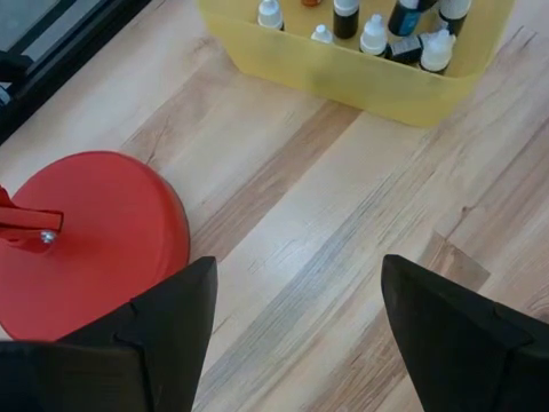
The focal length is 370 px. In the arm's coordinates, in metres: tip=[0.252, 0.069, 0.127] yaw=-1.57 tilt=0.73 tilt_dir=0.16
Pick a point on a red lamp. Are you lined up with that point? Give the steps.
Red lamp: pixel (88, 246)
Going straight down, the gripper lands at: (314, 316)
Gap right in the picture: about -0.147 m
Gap up in the picture: about 0.043 m
Picture right, in the arm's axes = (cos(yaw), sin(yaw)) = (cos(-1.57), sin(-1.57)) = (0.001, -1.000)
Picture up, in the arm's axes = (-sin(yaw), cos(yaw)) = (1.000, 0.001)
Move = gap right * picture right + gap up * picture up = -0.147 * (0.001, -1.000) + 0.043 * (1.000, 0.001) = (0.043, 0.147) m
Goal = tip + move = (0.252, 0.069) + (0.043, 0.147) = (0.295, 0.216) m
Length of the move = sqrt(0.043^2 + 0.147^2) = 0.153 m
Lined up (within 0.02 m)? 0.153 >= 0.02, so no
